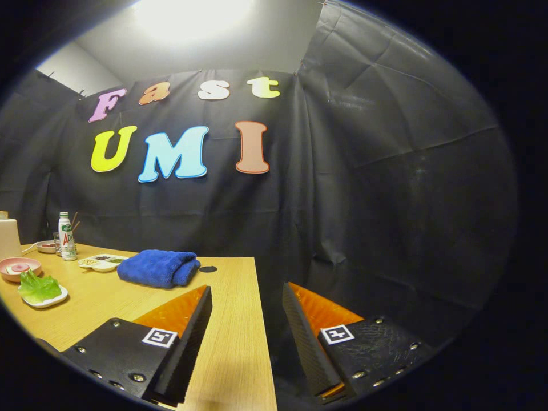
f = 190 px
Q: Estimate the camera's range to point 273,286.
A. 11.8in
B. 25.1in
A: B
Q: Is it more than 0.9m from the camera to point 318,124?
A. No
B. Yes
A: A
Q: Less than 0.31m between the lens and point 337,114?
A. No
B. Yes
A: A
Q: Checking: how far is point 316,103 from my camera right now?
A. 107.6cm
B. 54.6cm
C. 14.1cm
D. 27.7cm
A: B
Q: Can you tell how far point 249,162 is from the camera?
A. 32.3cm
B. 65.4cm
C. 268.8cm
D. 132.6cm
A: B
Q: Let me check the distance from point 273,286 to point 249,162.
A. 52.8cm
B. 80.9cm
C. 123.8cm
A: A
